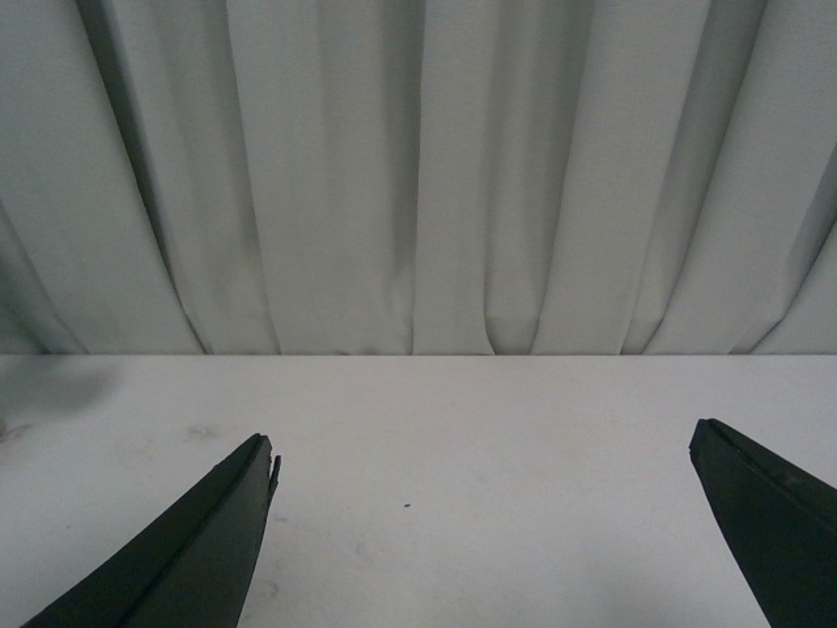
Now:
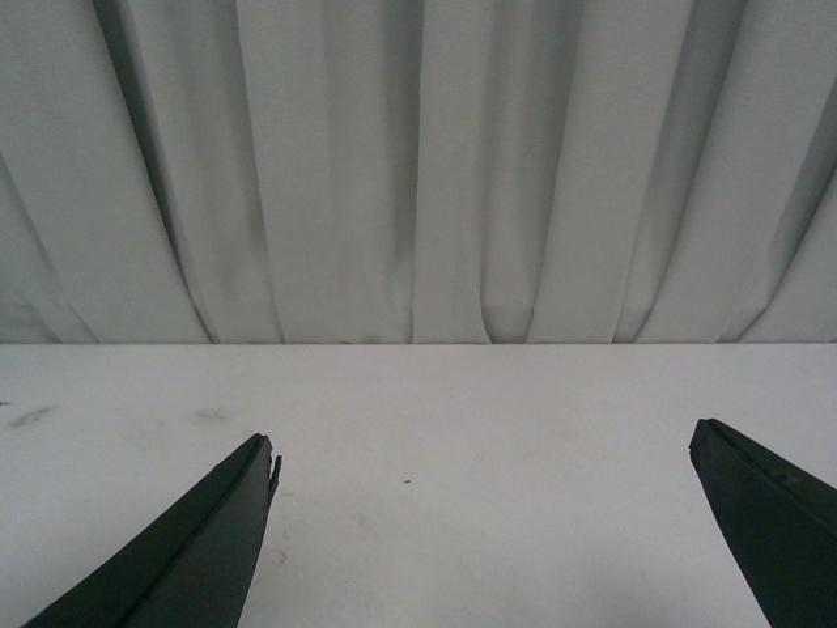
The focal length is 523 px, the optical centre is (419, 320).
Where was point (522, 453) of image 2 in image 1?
[528, 473]
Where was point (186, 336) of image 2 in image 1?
[177, 347]
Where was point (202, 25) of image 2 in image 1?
[190, 22]
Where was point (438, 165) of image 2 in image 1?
[440, 170]
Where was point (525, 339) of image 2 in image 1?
[530, 350]
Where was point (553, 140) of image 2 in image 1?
[561, 144]
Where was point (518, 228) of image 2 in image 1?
[524, 236]
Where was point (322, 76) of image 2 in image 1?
[317, 76]
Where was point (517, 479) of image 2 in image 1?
[523, 502]
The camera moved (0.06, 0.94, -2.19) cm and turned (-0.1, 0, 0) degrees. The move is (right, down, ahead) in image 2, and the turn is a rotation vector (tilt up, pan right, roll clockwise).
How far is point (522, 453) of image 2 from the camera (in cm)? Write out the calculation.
Same point in image 1: (528, 473)
Lens distortion: small
Without the rotation = (528, 473) rotated by (0.1, 0, 0) degrees = (528, 472)
Parallax in y = 472 - 453 = 19 px
Pixels from centre = 472 - 320 = 152 px
Depth = (focal length * move down - pixels from centre * move ahead) / parallax = (523 * 0.94 - 152 * (-2.19)) / 19 = (491.62 - (-332.88)) / 19 = 824.5 / 19 = 43.4 cm
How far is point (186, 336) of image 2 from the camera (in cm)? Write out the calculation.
Same point in image 1: (177, 347)
Lens distortion: small
Without the rotation = (177, 347) rotated by (0.1, 0, 0) degrees = (177, 346)
Parallax in y = 346 - 336 = 10 px
Pixels from centre = 346 - 320 = 26 px
Depth = (focal length * move down - pixels from centre * move ahead) / parallax = (523 * 0.94 - 26 * (-2.19)) / 10 = (491.62 - (-56.94)) / 10 = 548.56 / 10 = 54.9 cm
